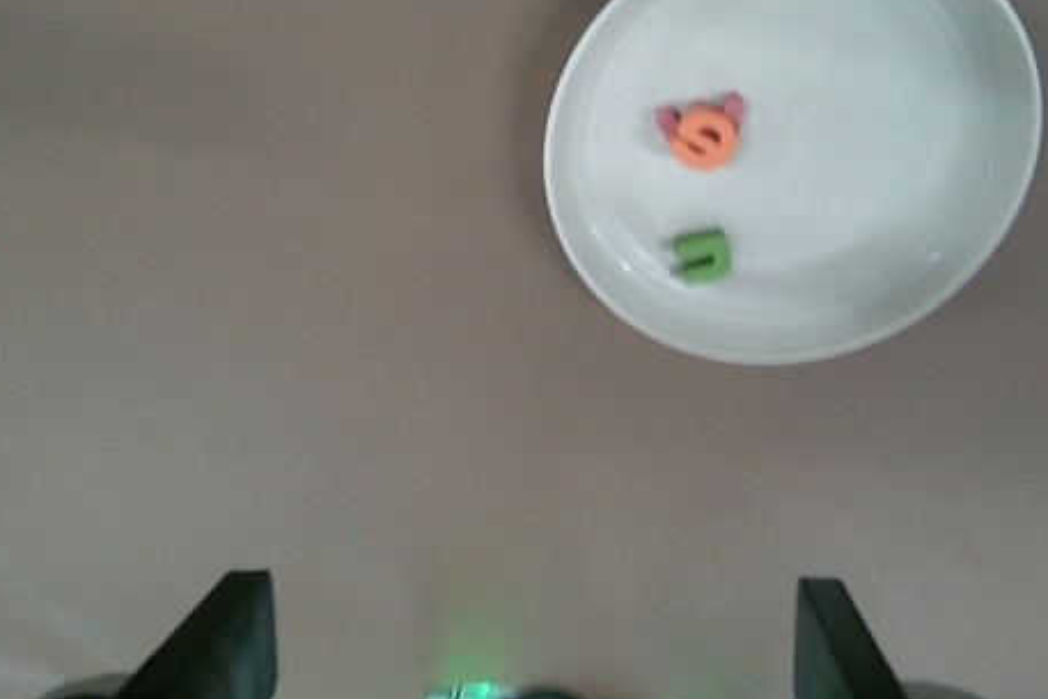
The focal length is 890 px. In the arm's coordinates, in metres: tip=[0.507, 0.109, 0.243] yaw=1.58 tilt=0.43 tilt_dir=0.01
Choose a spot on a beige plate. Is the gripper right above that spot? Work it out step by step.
Beige plate: at (895, 65)
Going straight down, the gripper lands at: (568, 130)
Gap right in the image: about 0.131 m
Gap up in the image: about 0.022 m
Image right, in the arm's axes = (cos(yaw), sin(yaw)) = (cos(1.58), sin(1.58)) = (-0.009, 1.000)
Image up, in the arm's axes = (-sin(yaw), cos(yaw)) = (-1.000, -0.009)
Move = gap right * image right + gap up * image up = 0.131 * (-0.009, 1.000) + 0.022 * (-1.000, -0.009) = (-0.023, 0.131) m
Goal = tip + move = (0.507, 0.109) + (-0.023, 0.131) = (0.484, 0.240) m
Distance to move = sqrt((-0.023)^2 + 0.131^2) = 0.133 m
Lined up (within 0.02 m)? 0.133 >= 0.02, so no
